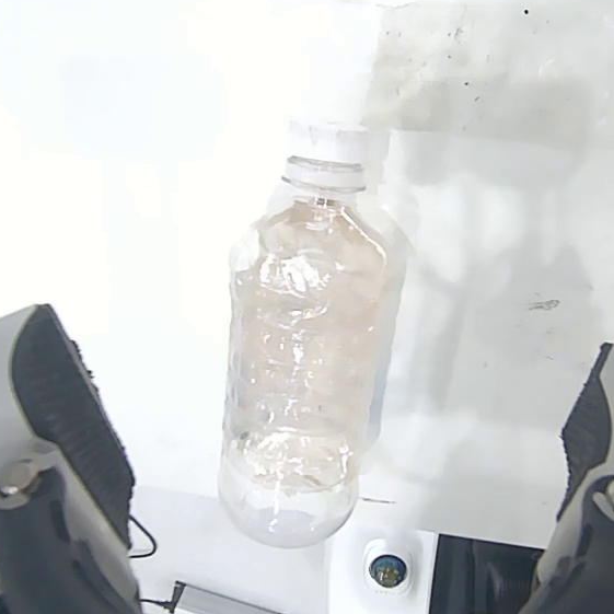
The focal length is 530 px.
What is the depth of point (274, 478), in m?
0.220
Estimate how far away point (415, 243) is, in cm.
23.2
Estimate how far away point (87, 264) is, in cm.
25.7
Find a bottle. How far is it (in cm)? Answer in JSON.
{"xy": [312, 267], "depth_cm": 18.7}
